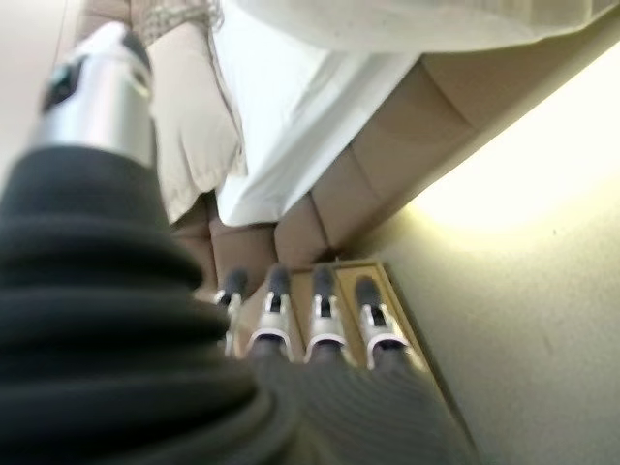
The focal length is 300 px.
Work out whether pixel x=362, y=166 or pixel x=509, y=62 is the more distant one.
Pixel x=362, y=166.
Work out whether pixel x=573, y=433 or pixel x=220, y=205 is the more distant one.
Pixel x=220, y=205.
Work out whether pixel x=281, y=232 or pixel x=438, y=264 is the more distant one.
Pixel x=281, y=232.
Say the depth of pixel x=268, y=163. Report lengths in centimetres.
72.3 cm.
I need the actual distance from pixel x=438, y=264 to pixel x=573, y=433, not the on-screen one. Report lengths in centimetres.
35.0 cm.
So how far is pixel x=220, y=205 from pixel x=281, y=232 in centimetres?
20.4 cm.
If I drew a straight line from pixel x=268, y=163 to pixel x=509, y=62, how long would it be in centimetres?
46.6 cm.
